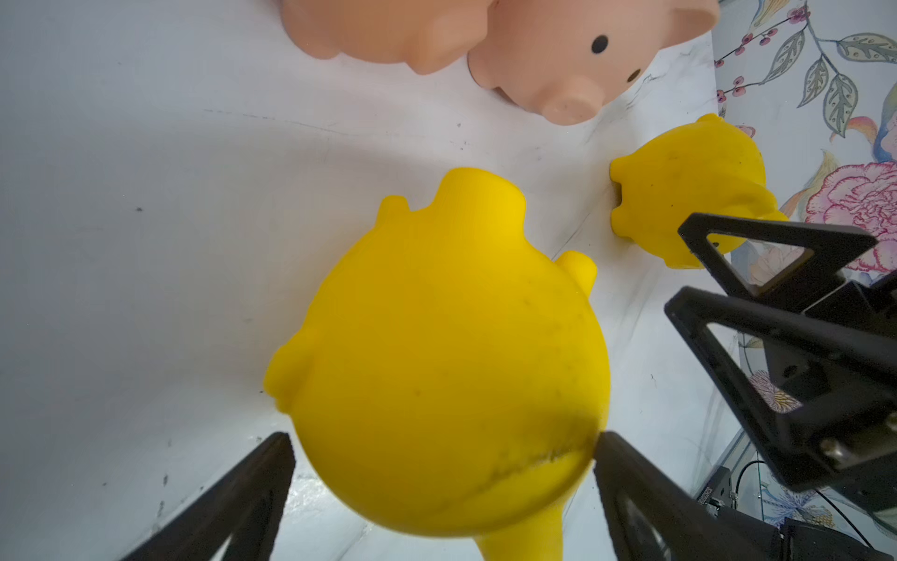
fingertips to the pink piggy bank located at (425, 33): 134mm
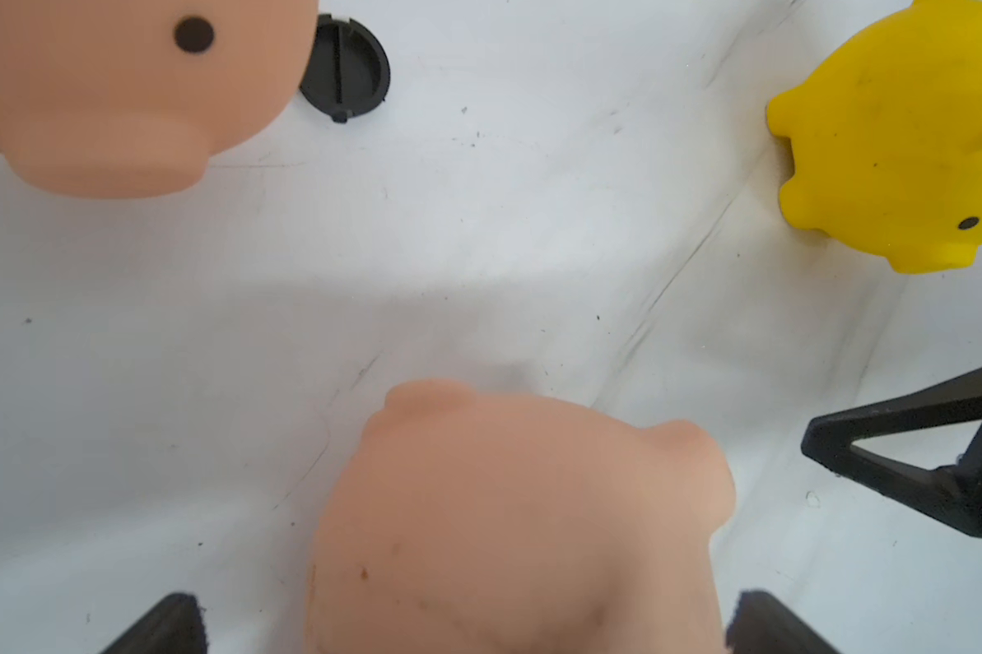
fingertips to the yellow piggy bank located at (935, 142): 265mm
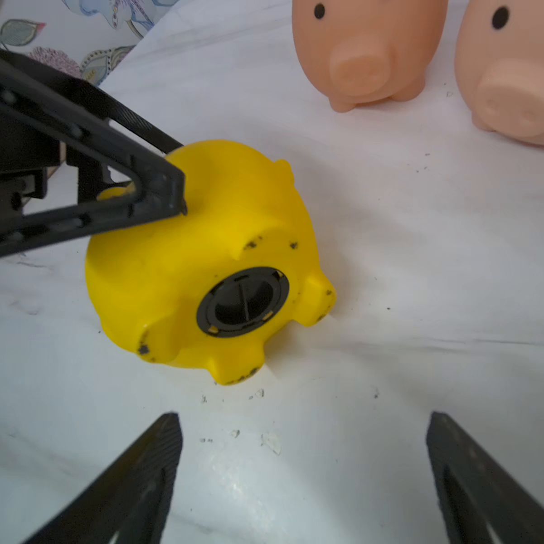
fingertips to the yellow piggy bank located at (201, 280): 61mm
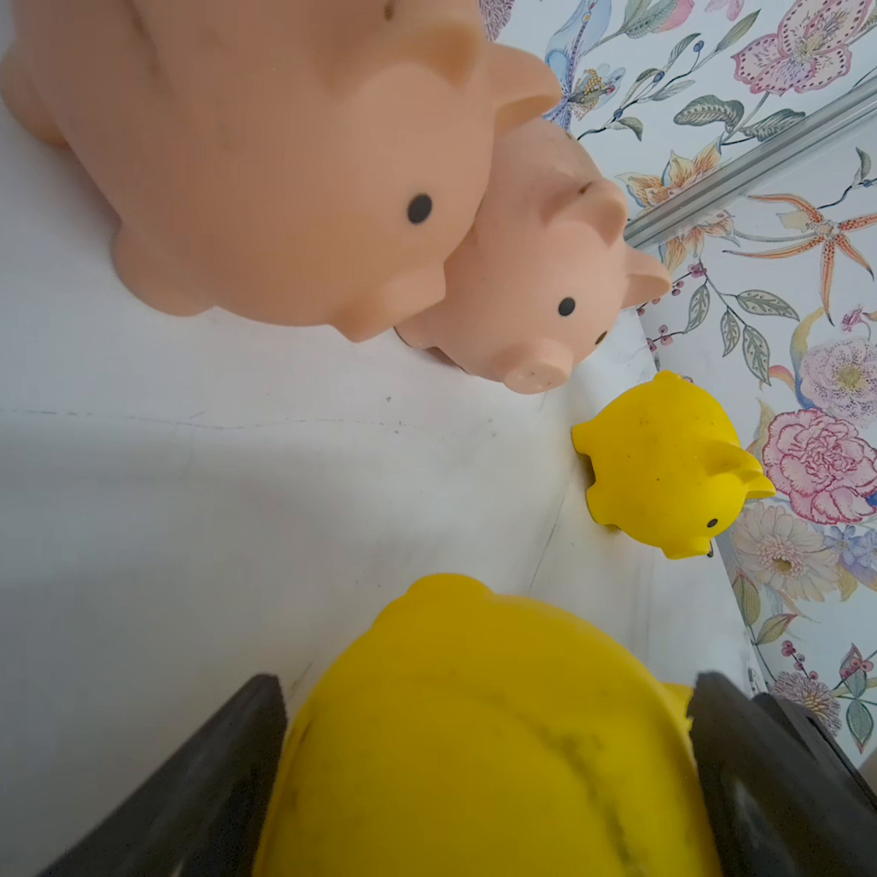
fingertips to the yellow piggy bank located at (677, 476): 243mm
